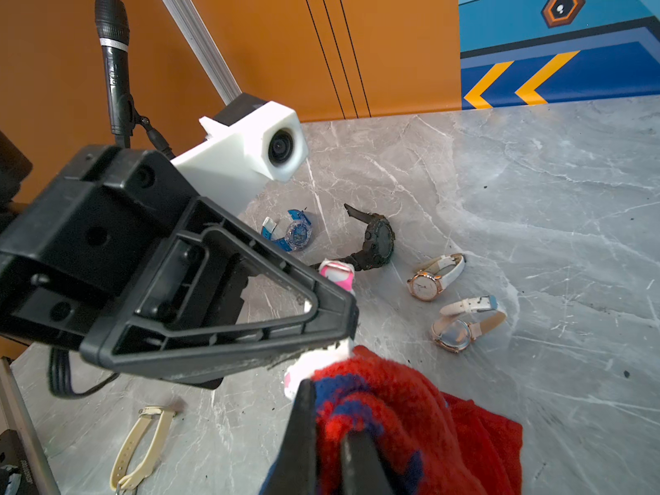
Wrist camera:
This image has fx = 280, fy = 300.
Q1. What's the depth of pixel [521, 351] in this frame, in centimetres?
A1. 23.6 cm

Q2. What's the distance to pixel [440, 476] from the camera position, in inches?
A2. 2.9 in

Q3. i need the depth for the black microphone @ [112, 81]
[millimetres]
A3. 485 mm

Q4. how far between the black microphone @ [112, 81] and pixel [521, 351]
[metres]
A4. 0.686 m

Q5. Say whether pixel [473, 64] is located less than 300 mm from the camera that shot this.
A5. no

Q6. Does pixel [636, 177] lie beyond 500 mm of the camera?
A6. no

